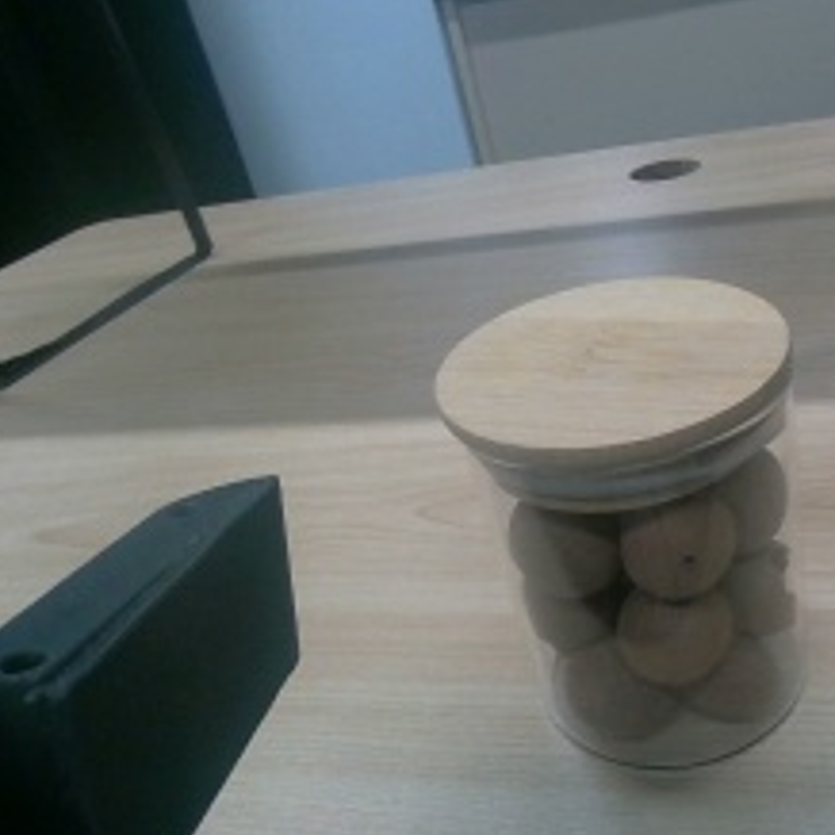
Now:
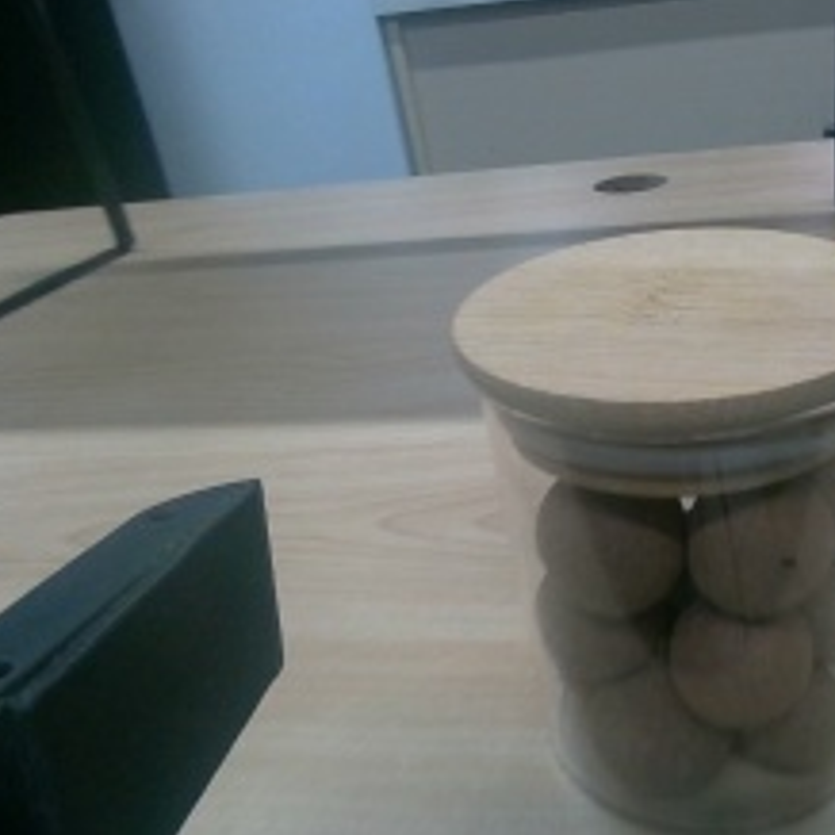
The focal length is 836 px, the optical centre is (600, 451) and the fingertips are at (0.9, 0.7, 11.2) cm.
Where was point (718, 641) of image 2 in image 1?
[655, 618]
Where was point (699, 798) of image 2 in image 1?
[651, 740]
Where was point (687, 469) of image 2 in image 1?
[605, 493]
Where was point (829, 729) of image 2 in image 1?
[754, 687]
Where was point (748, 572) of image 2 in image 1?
[661, 567]
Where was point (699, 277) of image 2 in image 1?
[630, 331]
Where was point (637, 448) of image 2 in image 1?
[565, 480]
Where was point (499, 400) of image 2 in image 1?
[467, 444]
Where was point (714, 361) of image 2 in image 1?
[620, 412]
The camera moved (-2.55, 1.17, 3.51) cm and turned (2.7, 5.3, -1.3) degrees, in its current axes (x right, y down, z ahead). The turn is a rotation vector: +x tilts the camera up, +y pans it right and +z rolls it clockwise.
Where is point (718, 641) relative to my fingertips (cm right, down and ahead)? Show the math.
In image 1: (655, 618)
Lens distortion: small
Without the rotation = (655, 618) rotated by (-2.7, -5.3, 1.3) degrees = (573, 659)
Disparity in x = 573 - 718 = -145 px
Pixels from centre = 573 - 600 = -27 px
Depth = (focal length * move right - pixels from centre * move ahead) / disparity = (836 * (-2.55) - (-27) * 3.51) / (-145) = (-2131.8 - (-94.77)) / (-145) = -2037.03 / (-145) = 14.0 cm
Right of the camera = (x - centre x) * depth / focal length = (718 - 600) * 14.0 / 836 = 2.0 cm
Down from the camera = (y - centre y) * depth / focal length = (641 - 451) * 14.0 / 836 = 3.2 cm
From the fingertips = (right, down, depth) - fingertips = (2.0, 3.2, 14.0) - (0.9, 0.7, 11.2) = (1.1, 2.5, 2.8) cm
Would closing now pinch that exact spot? no
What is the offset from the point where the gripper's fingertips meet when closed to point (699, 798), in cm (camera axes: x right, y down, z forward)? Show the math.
In image 1: (651, 740)
Lens distortion: small
Without the rotation = (651, 740) rotated by (-2.7, -5.3, 1.3) degrees = (567, 785)
Disparity in x = 567 - 699 = -132 px
Pixels from centre = 567 - 600 = -33 px
Depth = (focal length * move right - pixels from centre * move ahead) / disparity = (836 * (-2.55) - (-33) * 3.51) / (-132) = (-2131.8 - (-115.83)) / (-132) = -2015.97 / (-132) = 15.3 cm
Right of the camera = (x - centre x) * depth / focal length = (699 - 600) * 15.3 / 836 = 1.8 cm
Down from the camera = (y - centre y) * depth / focal length = (798 - 451) * 15.3 / 836 = 6.4 cm
From the fingertips = (right, down, depth) - fingertips = (1.8, 6.4, 15.3) - (0.9, 0.7, 11.2) = (0.9, 5.7, 4.1) cm
Would closing now pinch that exact spot? no
